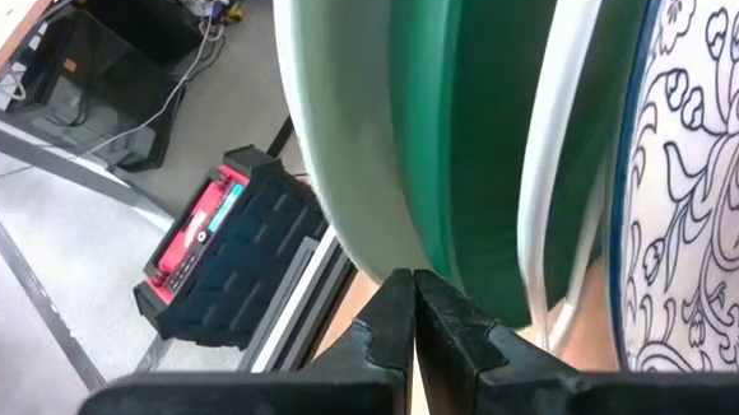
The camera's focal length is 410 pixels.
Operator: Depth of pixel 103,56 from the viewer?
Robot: ~1.78 m
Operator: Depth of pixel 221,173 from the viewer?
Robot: ~1.11 m
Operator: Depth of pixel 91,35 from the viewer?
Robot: ~1.74 m
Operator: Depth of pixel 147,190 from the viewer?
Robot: ~1.94 m
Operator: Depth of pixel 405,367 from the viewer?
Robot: ~0.06 m
